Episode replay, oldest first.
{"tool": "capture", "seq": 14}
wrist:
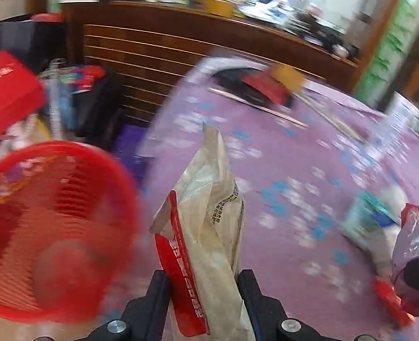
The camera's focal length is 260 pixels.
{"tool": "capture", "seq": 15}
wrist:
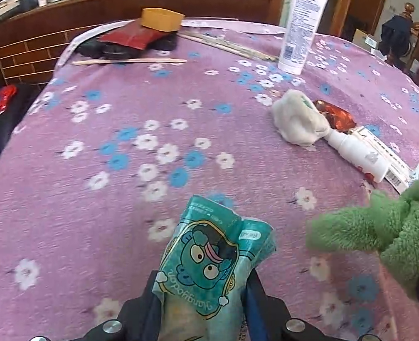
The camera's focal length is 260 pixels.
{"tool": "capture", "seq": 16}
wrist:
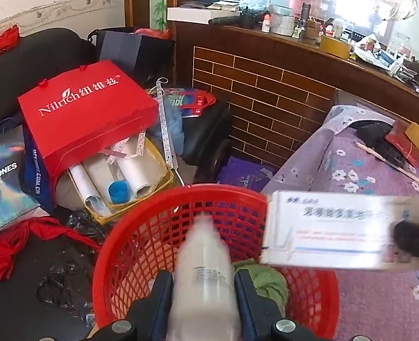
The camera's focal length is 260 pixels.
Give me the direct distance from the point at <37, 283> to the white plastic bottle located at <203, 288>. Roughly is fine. It comes to 61 cm.
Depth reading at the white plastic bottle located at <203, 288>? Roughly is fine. Roughly 10 cm.
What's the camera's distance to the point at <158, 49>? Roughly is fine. Around 93 cm.
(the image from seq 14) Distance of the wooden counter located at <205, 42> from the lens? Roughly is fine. Close to 84 cm.
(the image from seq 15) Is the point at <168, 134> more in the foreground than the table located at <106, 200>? no
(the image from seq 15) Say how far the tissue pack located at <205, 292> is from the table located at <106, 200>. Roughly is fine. Estimated: 14 cm.
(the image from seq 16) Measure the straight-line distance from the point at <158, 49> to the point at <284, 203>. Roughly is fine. Approximately 95 cm.
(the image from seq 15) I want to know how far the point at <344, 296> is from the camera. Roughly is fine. I'd estimate 16 cm.
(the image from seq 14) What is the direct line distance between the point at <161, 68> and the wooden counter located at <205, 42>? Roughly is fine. approx 21 cm
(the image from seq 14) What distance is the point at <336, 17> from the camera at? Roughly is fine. Roughly 93 cm.
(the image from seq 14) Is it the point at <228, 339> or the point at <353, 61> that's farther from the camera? The point at <353, 61>.
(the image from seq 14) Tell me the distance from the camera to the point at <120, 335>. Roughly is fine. About 6 cm.
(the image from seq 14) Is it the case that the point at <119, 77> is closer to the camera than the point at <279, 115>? no
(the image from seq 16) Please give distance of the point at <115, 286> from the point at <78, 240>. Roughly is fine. About 48 cm.
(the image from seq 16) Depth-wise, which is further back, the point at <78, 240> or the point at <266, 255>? The point at <78, 240>, by depth.
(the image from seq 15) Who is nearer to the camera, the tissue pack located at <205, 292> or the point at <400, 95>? The tissue pack located at <205, 292>, it seems.
